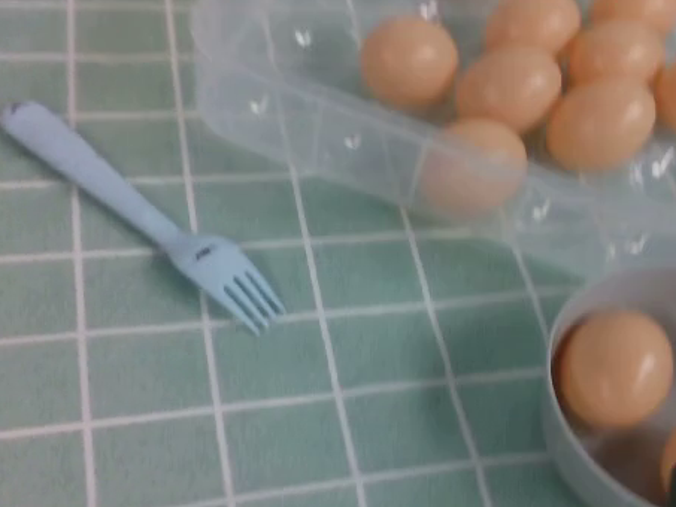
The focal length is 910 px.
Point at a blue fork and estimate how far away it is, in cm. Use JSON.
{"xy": [148, 215], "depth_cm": 36.6}
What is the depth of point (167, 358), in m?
0.342
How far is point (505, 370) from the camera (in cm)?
36.2
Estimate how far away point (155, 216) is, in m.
0.365
